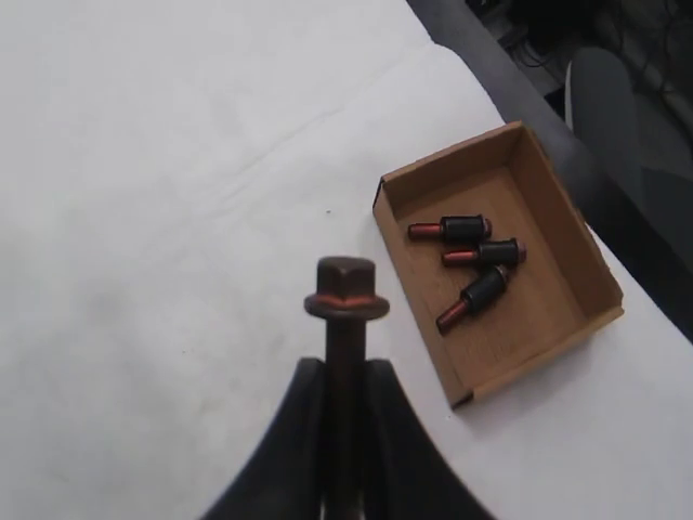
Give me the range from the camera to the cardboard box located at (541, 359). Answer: Roughly 308mm from the viewpoint.
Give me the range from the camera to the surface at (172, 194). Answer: Roughly 357mm from the viewpoint.
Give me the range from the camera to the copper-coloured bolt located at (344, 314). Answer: Roughly 111mm from the viewpoint.
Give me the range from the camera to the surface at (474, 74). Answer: Roughly 411mm from the viewpoint.
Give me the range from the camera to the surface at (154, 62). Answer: Roughly 389mm from the viewpoint.
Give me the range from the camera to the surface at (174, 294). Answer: Roughly 342mm from the viewpoint.
